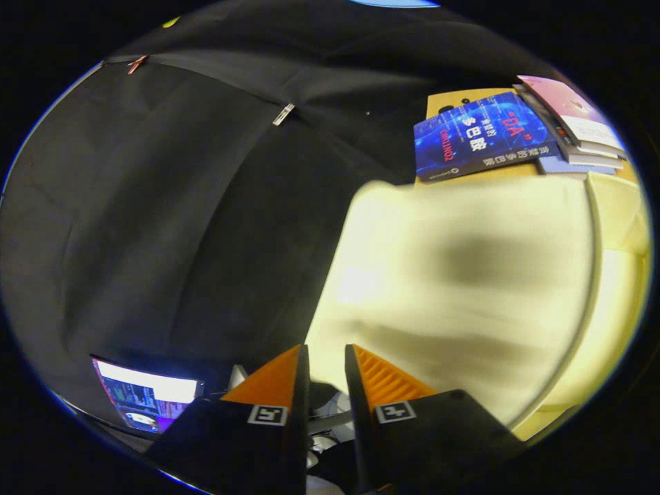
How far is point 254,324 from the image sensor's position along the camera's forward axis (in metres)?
0.629

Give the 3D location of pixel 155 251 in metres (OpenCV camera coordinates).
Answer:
(-0.457, 0.008, 0.464)

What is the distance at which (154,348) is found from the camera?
45.0 centimetres

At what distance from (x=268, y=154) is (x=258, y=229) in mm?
267

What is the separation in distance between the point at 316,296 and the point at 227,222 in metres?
0.396

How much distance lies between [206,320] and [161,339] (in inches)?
6.88

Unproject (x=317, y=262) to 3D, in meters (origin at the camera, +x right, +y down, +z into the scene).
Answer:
(-0.039, 0.055, 0.735)

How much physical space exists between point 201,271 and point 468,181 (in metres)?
0.662

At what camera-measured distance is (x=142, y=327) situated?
0.435m

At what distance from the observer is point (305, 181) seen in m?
0.690

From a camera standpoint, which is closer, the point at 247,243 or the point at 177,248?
the point at 177,248

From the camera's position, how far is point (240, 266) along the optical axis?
1.969 feet

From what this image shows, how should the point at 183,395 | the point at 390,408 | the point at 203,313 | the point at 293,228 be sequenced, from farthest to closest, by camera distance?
1. the point at 293,228
2. the point at 203,313
3. the point at 183,395
4. the point at 390,408

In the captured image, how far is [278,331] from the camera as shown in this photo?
674mm

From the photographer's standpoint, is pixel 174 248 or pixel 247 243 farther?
pixel 247 243

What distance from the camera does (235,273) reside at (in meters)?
0.592

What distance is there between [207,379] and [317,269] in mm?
581

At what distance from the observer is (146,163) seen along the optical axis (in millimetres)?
412

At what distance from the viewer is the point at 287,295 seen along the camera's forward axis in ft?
2.244

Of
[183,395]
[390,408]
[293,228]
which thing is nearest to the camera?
[390,408]

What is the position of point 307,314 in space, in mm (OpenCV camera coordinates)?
(-75, 259, 729)

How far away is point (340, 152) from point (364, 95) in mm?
265

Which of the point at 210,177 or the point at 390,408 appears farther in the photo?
the point at 210,177
